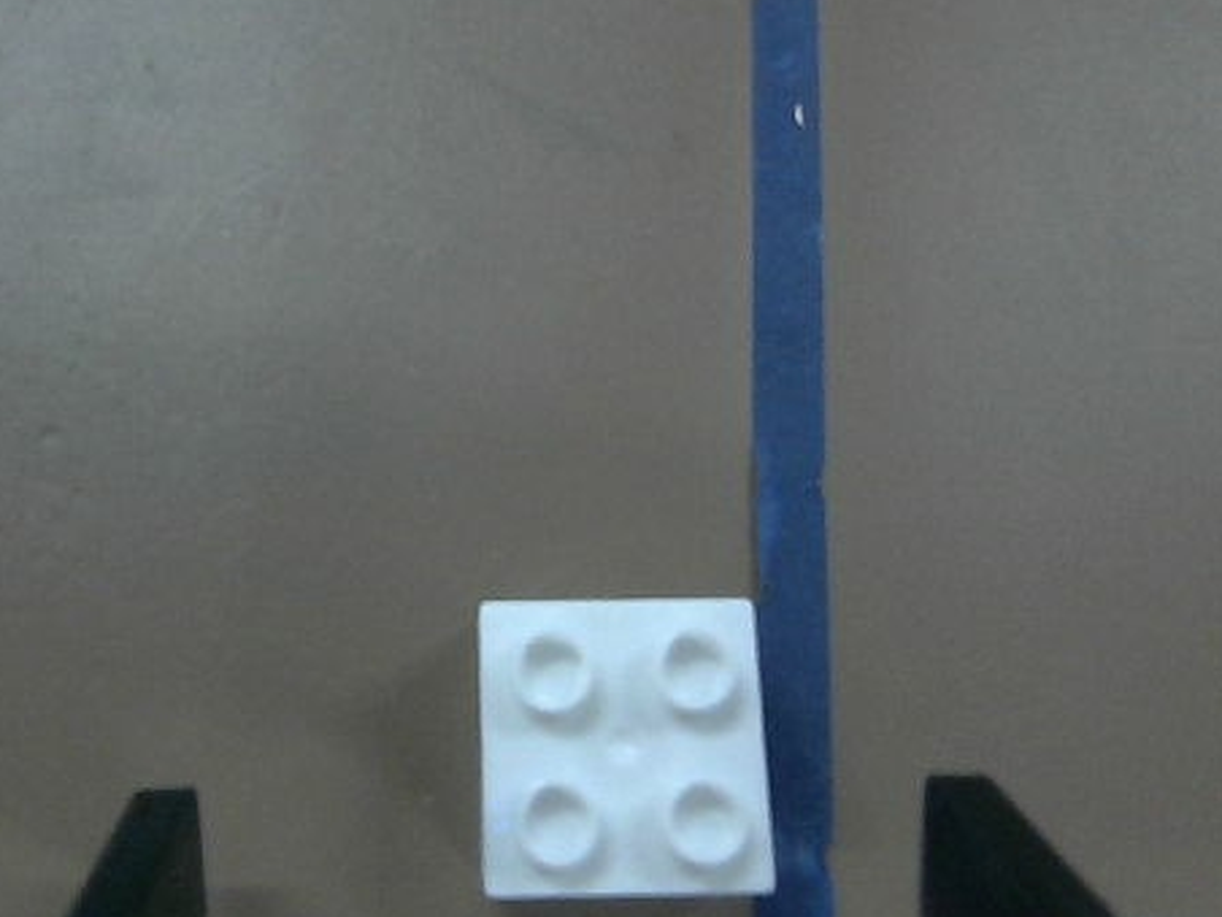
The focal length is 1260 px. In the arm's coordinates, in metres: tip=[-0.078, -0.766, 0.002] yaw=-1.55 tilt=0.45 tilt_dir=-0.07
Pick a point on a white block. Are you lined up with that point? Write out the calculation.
White block: pixel (623, 707)
Spot straight below the gripper: (554, 820)
Offset right in the picture ~ 0.005 m
Offset up in the picture ~ 0.013 m
Picture right, in the arm's axes = (cos(yaw), sin(yaw)) = (cos(-1.55), sin(-1.55)) = (0.021, -1.000)
Picture up, in the arm's axes = (-sin(yaw), cos(yaw)) = (1.000, 0.021)
Move = offset right * picture right + offset up * picture up = 0.005 * (0.021, -1.000) + 0.013 * (1.000, 0.021) = (0.013, -0.005) m
Target = tip + move = (-0.078, -0.766) + (0.013, -0.005) = (-0.065, -0.771) m
Distance to move = sqrt(0.013**2 + (-0.005)**2) = 0.014 m
Lined up (within 0.02 m)? 0.014 < 0.02, so yes
